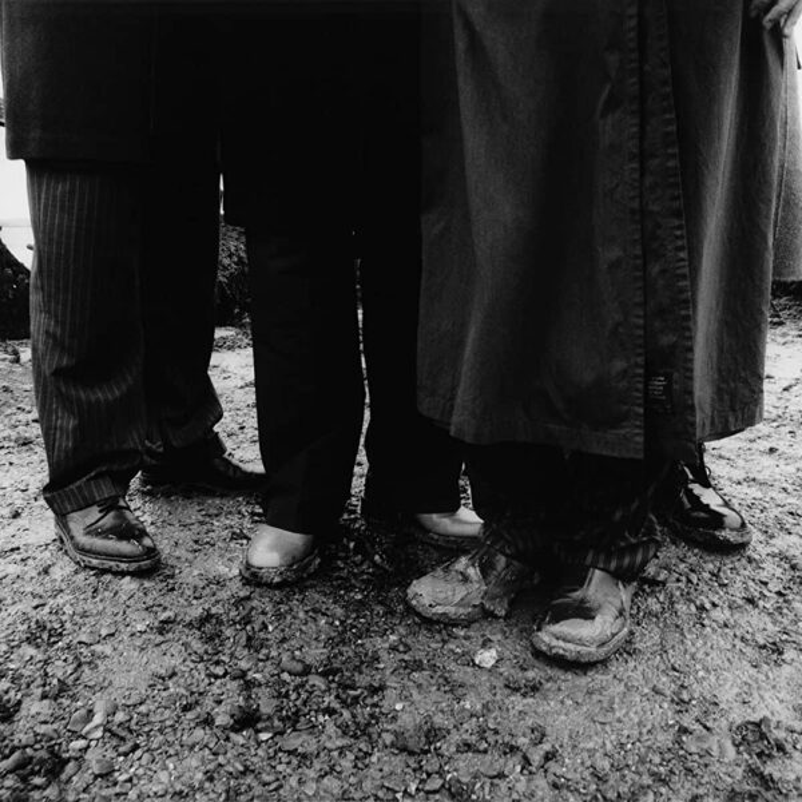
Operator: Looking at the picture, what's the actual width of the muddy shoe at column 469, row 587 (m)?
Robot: 0.09m.
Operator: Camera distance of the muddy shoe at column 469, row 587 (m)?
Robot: 1.56m.
